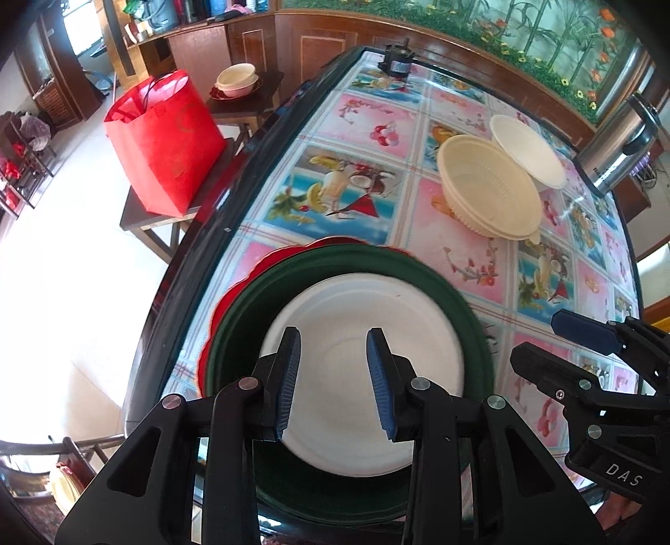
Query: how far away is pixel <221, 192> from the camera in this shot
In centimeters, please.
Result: 25.7 centimeters
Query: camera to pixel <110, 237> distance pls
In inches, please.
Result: 39.8 inches
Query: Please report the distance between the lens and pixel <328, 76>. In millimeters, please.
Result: 363 millimeters
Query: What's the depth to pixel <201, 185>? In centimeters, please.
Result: 55.8 centimeters
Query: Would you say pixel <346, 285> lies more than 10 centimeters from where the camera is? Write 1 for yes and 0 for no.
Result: 1
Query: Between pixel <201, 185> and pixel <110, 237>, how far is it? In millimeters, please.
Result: 988 millimeters
